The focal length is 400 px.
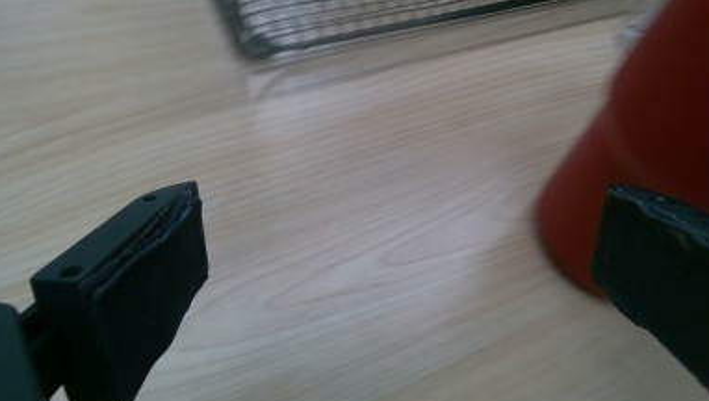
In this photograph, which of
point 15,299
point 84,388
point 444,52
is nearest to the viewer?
point 84,388

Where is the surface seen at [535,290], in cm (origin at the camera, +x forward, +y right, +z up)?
(17.4, 7.8, -3.9)

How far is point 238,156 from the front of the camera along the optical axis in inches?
7.96

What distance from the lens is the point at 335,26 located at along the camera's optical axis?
0.26 meters

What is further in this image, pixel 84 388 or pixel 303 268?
pixel 303 268

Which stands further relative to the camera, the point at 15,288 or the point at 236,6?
the point at 236,6

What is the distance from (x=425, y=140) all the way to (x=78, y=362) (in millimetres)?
186

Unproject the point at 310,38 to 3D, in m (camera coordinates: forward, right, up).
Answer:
(0.255, -0.028, 0.104)

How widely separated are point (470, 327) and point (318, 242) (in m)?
0.07

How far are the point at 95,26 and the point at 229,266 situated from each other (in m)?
0.19

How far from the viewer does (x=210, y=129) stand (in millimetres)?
211

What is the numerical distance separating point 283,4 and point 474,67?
0.14 meters

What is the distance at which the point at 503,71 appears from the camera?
0.847 ft

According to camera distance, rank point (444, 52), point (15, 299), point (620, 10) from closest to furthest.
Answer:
point (15, 299) < point (444, 52) < point (620, 10)

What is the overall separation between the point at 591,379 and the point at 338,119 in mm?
164

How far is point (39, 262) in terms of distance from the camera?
0.16 metres

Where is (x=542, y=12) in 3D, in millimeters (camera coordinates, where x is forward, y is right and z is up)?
(302, 144, 144)

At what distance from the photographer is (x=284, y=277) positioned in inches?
6.65

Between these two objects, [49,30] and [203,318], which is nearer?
[203,318]

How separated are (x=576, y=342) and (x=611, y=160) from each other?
7.5 centimetres

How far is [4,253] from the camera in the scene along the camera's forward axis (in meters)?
0.17

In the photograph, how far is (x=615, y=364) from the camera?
0.521 feet

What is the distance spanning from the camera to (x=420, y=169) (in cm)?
20.6
